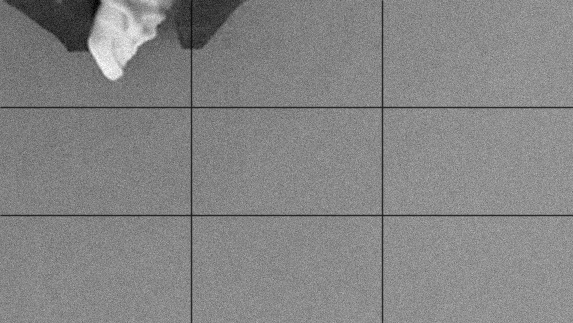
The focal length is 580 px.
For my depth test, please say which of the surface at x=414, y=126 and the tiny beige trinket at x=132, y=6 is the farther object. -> The surface at x=414, y=126.
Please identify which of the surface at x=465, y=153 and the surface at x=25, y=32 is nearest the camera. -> The surface at x=25, y=32.
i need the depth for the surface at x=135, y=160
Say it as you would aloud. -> Four inches.
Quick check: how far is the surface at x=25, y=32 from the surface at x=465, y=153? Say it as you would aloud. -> Three inches.
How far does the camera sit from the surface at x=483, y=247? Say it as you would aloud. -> Five inches.
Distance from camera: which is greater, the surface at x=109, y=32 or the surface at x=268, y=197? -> The surface at x=268, y=197.
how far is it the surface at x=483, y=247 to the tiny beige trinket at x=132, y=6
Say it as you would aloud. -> Three inches.
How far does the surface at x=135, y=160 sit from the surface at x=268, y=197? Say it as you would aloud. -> One inch.
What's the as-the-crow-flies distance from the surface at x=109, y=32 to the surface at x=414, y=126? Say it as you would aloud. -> Two inches.
